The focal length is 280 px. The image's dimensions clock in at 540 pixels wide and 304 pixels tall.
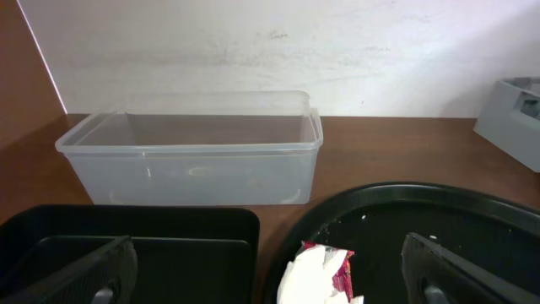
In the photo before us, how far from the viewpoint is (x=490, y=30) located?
0.51 metres

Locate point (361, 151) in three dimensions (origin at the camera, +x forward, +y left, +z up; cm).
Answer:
(48.5, -16.0, 0.2)

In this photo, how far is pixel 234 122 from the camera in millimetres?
492

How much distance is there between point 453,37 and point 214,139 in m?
0.49

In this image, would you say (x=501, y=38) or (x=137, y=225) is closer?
(x=137, y=225)

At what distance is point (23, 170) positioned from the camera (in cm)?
44.8

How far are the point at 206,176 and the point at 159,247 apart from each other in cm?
9.3

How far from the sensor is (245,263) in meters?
0.28

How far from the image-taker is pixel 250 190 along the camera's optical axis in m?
0.34

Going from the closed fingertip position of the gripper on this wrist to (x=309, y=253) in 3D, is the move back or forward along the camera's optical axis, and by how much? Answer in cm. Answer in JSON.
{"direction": "forward", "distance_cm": 14.2}

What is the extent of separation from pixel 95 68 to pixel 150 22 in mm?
172

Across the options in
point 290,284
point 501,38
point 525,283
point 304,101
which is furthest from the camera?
point 501,38

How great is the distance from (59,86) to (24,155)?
0.20 metres

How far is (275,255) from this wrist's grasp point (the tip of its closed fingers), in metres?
0.19

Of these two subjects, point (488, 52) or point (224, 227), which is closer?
point (224, 227)

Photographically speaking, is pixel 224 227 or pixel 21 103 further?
pixel 21 103

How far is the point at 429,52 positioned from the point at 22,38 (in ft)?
2.64

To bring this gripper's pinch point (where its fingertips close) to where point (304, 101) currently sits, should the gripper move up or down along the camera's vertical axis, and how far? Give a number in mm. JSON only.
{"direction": "up", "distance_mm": 113}

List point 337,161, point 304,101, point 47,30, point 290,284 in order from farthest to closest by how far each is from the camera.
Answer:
point 47,30 → point 337,161 → point 304,101 → point 290,284

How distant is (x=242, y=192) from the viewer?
34.5cm

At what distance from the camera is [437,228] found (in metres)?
0.32

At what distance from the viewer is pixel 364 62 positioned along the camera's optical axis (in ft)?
1.80

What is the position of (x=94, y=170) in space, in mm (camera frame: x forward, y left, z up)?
(319, 207, -20)

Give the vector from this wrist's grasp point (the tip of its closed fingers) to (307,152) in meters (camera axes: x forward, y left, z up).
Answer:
(0.208, -0.041, 0.034)

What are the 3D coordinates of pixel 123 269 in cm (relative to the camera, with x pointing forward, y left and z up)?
(8.7, 4.7, -3.8)

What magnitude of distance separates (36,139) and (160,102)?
29.5 centimetres

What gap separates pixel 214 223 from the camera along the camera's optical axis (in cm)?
29.8
